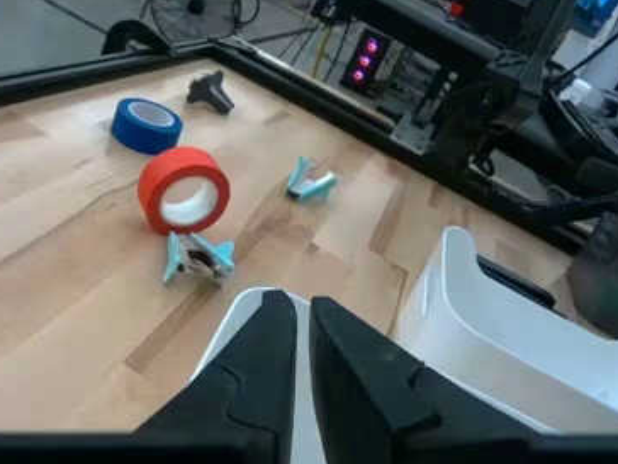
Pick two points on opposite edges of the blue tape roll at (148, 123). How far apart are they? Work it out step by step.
Physical size ≈ 5.8 cm
Opposite edges: (114, 115), (178, 139)
Size in the image = √((178 - 114)² + (139 - 115)²) = 68 px
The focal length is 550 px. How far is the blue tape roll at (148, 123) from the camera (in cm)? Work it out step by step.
Depth = focal length · physical size / size in the image = 550 · 5.8 / 68 = 46.9 cm
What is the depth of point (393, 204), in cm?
59.9
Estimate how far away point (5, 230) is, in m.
0.327
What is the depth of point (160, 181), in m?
0.364
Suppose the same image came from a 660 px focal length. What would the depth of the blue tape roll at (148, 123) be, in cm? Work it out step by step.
Depth = focal length · physical size / size in the image = 660 · 5.8 / 68 = 56.3 cm
